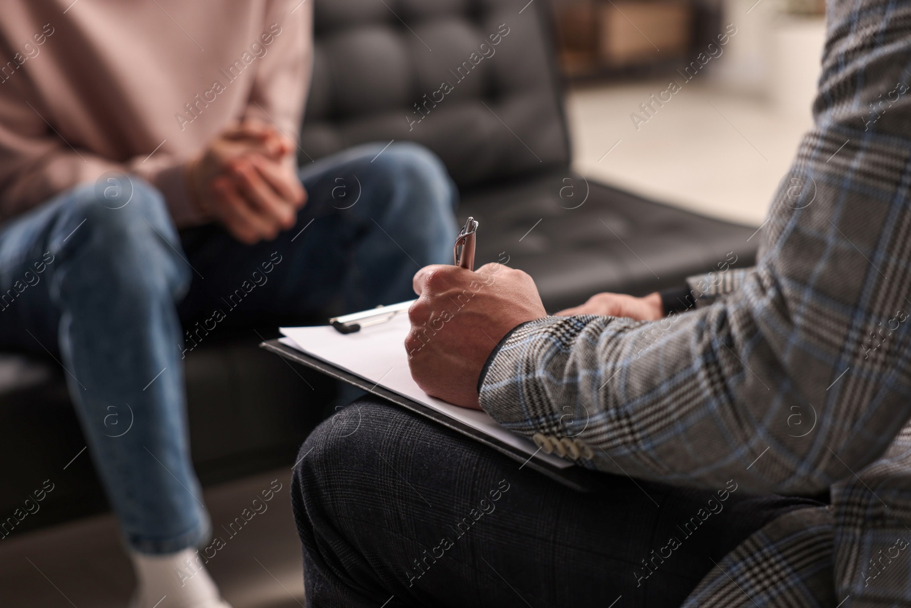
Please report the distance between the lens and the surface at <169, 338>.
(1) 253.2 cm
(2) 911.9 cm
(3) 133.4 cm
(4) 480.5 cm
(3) 133.4 cm
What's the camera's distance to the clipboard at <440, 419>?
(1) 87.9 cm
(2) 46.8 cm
(1) 87.9 cm
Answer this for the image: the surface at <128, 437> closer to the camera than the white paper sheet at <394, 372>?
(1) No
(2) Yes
(1) No
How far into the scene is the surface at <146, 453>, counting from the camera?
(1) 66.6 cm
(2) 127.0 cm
(2) 127.0 cm
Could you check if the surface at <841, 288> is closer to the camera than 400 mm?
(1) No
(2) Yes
(1) No
